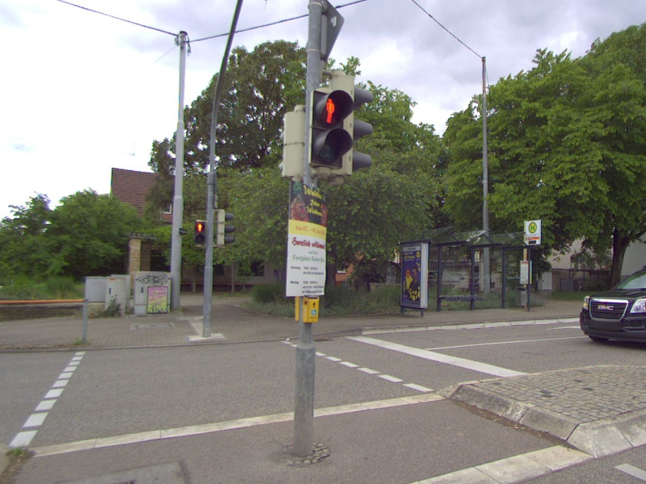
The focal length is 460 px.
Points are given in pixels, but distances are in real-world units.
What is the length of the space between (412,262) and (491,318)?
10.0 ft

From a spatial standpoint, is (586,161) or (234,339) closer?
(234,339)

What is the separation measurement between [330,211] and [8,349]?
829 centimetres

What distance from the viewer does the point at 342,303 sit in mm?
15948

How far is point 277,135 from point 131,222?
2748cm

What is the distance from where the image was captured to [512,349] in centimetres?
815

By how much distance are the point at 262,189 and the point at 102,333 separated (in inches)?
233

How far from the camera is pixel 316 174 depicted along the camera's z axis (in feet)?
12.2

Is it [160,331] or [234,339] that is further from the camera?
[160,331]

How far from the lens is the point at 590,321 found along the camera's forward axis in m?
8.98

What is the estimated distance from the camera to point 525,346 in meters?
8.47

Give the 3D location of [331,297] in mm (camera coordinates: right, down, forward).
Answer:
(325, 1896, 16245)

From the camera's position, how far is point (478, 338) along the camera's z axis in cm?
952

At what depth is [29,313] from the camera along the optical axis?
16162 millimetres

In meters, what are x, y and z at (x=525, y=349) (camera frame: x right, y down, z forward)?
(3.77, 1.92, 8.13)

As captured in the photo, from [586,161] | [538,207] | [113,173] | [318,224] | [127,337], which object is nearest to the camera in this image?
[318,224]

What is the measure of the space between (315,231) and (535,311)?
42.9 ft

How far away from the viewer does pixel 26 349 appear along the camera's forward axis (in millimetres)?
10085

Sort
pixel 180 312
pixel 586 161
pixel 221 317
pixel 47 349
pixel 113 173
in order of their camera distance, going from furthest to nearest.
pixel 113 173, pixel 586 161, pixel 180 312, pixel 221 317, pixel 47 349

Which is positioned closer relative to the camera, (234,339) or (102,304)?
(234,339)

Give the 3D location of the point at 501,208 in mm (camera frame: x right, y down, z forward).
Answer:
(8099, -1461, 20113)

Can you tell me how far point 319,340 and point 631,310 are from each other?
644 centimetres

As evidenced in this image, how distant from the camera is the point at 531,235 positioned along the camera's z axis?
17.1 meters
